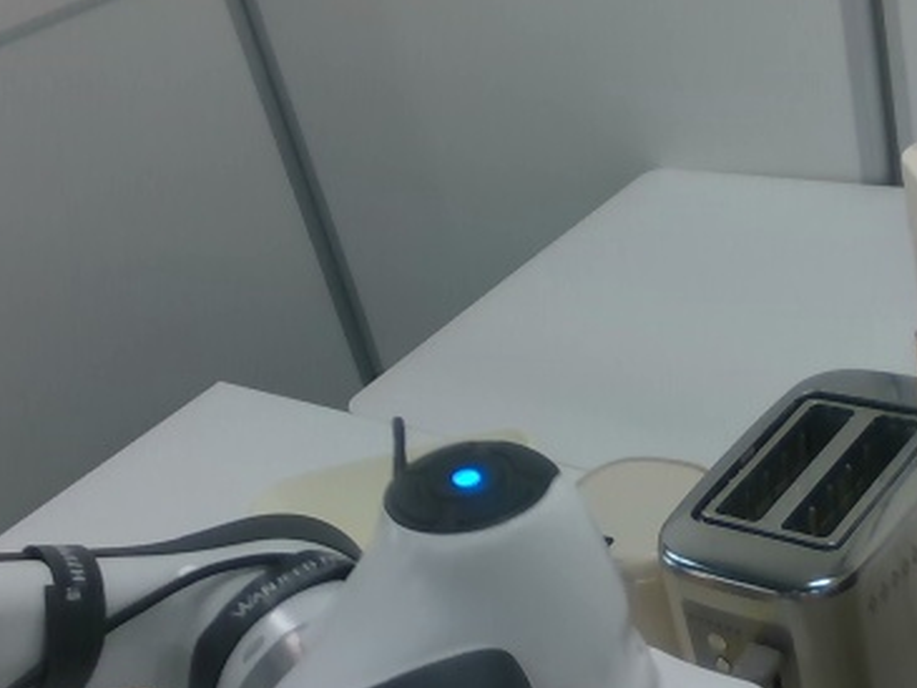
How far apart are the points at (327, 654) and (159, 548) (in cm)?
11.7
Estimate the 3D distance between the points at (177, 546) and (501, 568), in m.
0.165
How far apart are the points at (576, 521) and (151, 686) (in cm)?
20.8
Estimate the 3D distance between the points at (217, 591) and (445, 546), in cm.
12.5
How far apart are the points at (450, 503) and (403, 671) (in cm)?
6.7
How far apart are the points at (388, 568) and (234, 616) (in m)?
0.084
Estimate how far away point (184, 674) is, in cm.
65.3
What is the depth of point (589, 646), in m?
0.625
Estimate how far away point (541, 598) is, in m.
0.601
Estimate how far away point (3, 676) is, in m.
0.606
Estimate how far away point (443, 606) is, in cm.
58.8
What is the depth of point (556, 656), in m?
0.617
